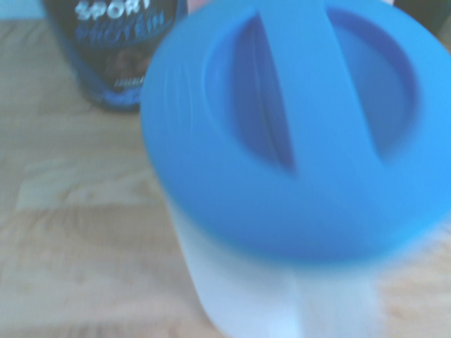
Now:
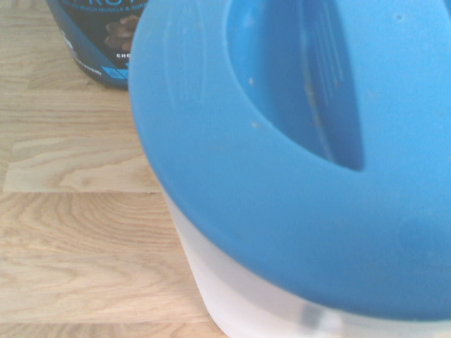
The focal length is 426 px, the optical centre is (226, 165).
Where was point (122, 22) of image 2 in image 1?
[119, 56]
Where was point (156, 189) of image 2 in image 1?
[152, 201]
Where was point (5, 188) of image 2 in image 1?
[17, 206]
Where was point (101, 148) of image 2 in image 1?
[103, 166]
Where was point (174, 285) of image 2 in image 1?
[170, 287]
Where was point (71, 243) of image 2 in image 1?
[77, 253]
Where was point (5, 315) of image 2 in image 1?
[20, 318]
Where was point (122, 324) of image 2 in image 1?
[125, 323]
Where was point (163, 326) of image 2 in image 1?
[161, 324]
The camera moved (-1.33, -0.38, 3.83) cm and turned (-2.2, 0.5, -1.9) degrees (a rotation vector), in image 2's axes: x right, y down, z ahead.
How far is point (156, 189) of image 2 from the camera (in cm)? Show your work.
In image 1: (152, 201)
Lens distortion: small
With the camera's turn undone = (152, 201) rotated by (2.2, -0.5, 1.9) degrees = (147, 182)
Parallax in x = 147 - 156 = -9 px, too small to triangulate
Depth by eye ~ 34.3 cm
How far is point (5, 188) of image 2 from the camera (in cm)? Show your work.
In image 1: (17, 206)
Lens distortion: small
With the camera's turn undone = (17, 206) rotated by (2.2, -0.5, 1.9) degrees = (12, 183)
Parallax in x = 12 - 5 = 7 px, too small to triangulate
Depth by eye ~ 34.1 cm
